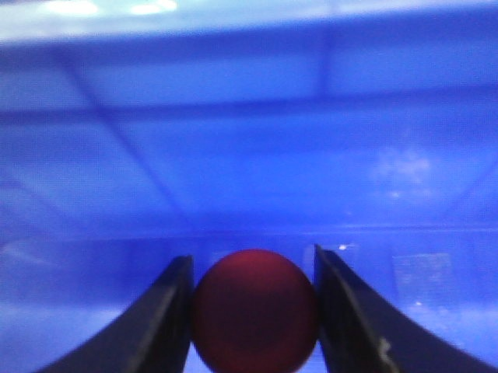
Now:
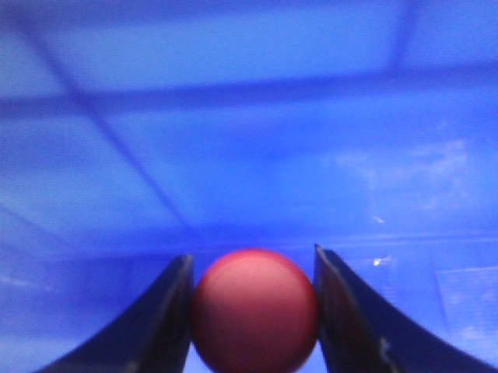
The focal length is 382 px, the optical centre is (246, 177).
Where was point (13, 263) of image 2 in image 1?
[31, 244]
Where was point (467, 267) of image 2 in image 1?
[418, 253]
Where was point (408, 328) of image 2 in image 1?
on the gripper
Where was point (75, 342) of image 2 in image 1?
[84, 310]
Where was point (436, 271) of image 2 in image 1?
[392, 256]
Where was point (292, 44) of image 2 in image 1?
[253, 78]
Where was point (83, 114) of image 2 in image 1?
[102, 122]
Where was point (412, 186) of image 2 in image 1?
[361, 182]
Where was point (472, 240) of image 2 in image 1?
[424, 231]
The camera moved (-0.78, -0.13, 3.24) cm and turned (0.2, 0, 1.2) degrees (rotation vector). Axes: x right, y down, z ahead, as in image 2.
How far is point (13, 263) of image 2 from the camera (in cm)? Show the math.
In image 1: (31, 244)
Lens distortion: small
Without the rotation = (31, 244) rotated by (-0.2, 0, -1.2) degrees = (32, 250)
Shift in x = 32 − 13 = 19 px
Pixels from centre = 32 − 246 = -214 px
Depth = (focal length × move right − pixels from centre × move ahead) ÷ shift = (382 × (-0.78) − (-214) × 3.24) ÷ 19 = (-297.96 − (-693.36)) ÷ 19 = 395.4 ÷ 19 = 20.8 cm
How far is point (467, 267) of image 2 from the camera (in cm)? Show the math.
In image 1: (418, 253)
Lens distortion: small
Without the rotation = (418, 253) rotated by (-0.2, 0, -1.2) degrees = (420, 251)
Shift in x = 420 − 467 = -47 px
Pixels from centre = 420 − 246 = 174 px
Depth = (focal length × move right − pixels from centre × move ahead) ÷ shift = (382 × (-0.78) − 174 × 3.24) ÷ (-47) = (-297.96 − 563.76) ÷ (-47) = -861.72 ÷ (-47) = 18.3 cm
